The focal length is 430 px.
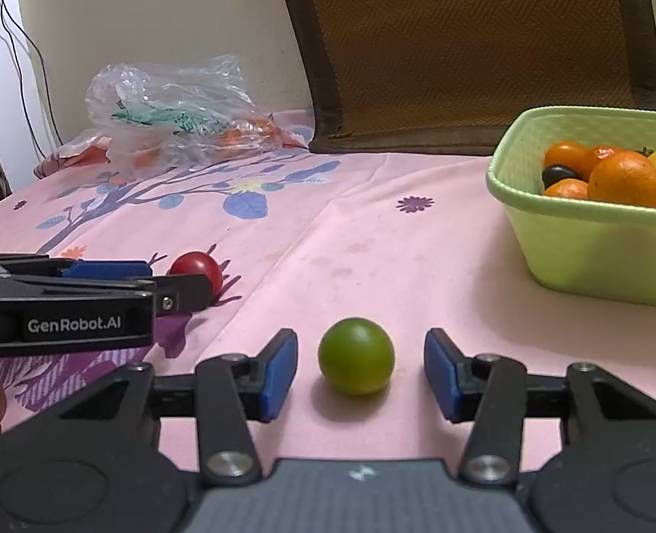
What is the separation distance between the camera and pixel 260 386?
100 mm

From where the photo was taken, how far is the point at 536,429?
0.12 meters

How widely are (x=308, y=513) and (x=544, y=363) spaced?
135 millimetres

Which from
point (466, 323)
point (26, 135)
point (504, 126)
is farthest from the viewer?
point (26, 135)

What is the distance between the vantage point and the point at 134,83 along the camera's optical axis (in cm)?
45.7

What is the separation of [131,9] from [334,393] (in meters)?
0.67

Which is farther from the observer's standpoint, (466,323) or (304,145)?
(304,145)

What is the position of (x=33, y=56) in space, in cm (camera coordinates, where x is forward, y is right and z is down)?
(71.6, -65.9, -43.9)

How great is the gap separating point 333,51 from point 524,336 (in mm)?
409

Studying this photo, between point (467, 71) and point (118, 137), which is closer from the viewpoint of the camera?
point (467, 71)

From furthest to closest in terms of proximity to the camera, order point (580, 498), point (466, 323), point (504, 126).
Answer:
point (504, 126) > point (466, 323) > point (580, 498)

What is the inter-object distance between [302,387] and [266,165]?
12.79 inches

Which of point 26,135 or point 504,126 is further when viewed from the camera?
point 26,135

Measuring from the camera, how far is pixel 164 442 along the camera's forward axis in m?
0.15

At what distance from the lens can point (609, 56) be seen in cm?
32.1

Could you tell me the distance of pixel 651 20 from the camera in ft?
0.92

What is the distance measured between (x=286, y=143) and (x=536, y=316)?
16.10 inches

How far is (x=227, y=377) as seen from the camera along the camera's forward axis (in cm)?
9.0

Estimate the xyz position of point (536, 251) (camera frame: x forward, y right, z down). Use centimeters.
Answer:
(17.7, 9.1, -0.6)

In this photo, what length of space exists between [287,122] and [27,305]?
0.47 m

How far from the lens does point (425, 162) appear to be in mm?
360

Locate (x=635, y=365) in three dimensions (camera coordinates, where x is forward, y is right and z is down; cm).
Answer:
(13.7, 11.8, 4.1)

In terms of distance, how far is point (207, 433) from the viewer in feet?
0.23
